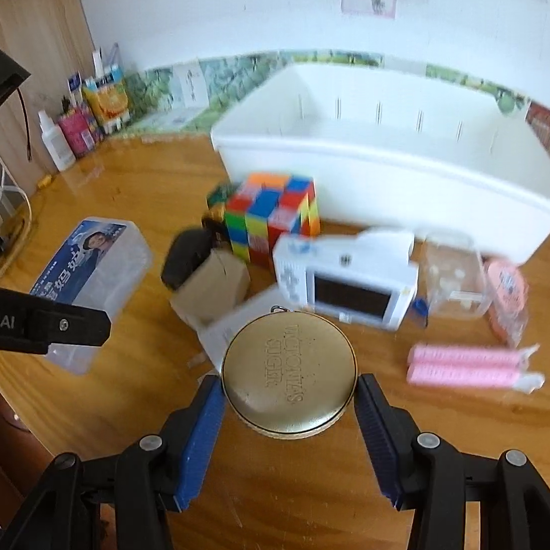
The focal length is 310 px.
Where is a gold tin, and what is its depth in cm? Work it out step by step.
Location: (289, 379)
Edges: (223, 358), (353, 390)
Apparent size = sqrt((353 - 223)^2 + (390 - 358)^2) = 134 px
Physical size: about 5.0 cm
Distance = focal length * physical size / apparent size = 310 * 5.0 / 134 = 11.6 cm
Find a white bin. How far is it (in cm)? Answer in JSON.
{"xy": [391, 158], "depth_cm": 19.1}
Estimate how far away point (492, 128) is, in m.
0.31
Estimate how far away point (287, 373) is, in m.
0.11
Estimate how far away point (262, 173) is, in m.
0.24
